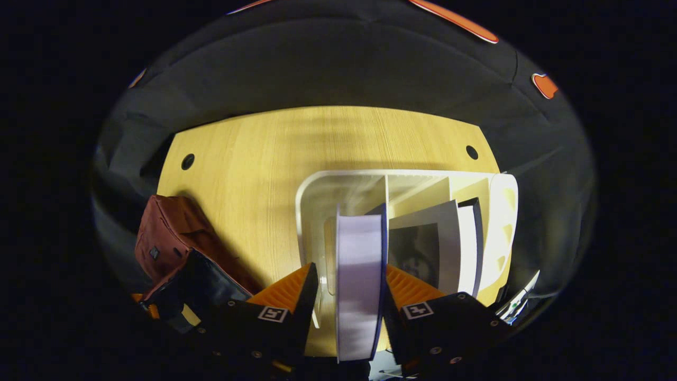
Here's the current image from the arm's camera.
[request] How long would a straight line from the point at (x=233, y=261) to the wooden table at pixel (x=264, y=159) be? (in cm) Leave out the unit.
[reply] 25.2
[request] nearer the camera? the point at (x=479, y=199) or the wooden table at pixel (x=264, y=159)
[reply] point at (x=479, y=199)
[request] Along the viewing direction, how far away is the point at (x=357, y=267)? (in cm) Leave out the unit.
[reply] 12.1
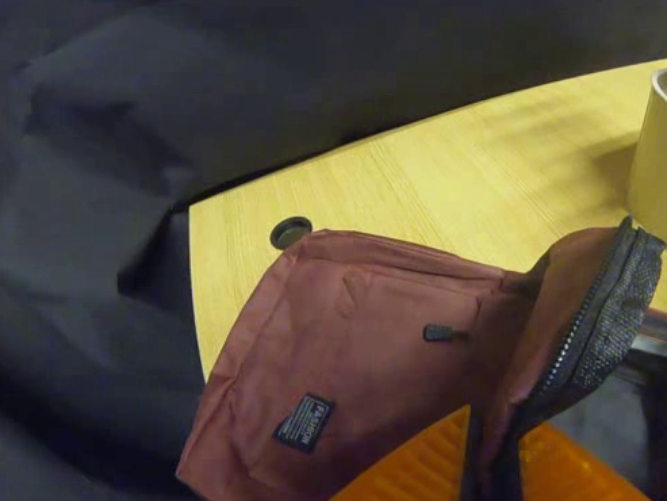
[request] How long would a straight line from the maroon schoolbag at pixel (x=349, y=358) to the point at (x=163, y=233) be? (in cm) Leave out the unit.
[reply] 41.8
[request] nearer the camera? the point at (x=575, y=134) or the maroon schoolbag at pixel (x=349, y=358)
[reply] maroon schoolbag at pixel (x=349, y=358)
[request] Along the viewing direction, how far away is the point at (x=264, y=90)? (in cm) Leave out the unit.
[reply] 51.0
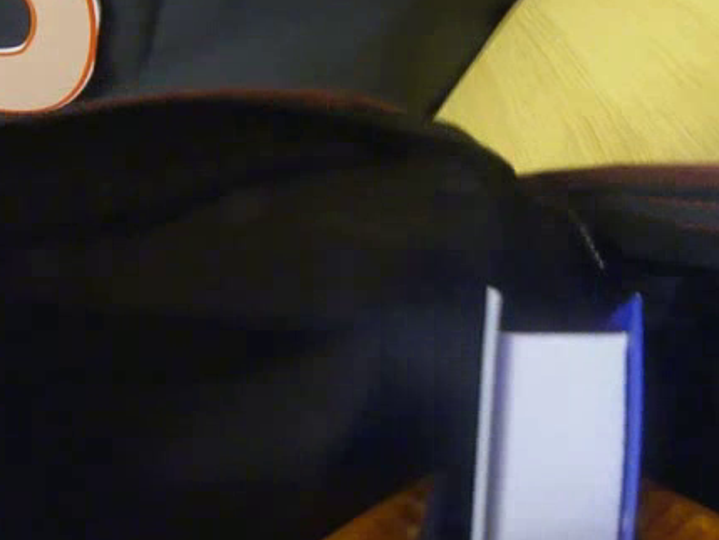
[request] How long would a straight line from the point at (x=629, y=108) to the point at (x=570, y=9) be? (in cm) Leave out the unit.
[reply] 15.1
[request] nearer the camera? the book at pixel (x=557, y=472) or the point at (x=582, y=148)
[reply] book at pixel (x=557, y=472)
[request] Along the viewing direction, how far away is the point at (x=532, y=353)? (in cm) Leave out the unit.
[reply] 11.5
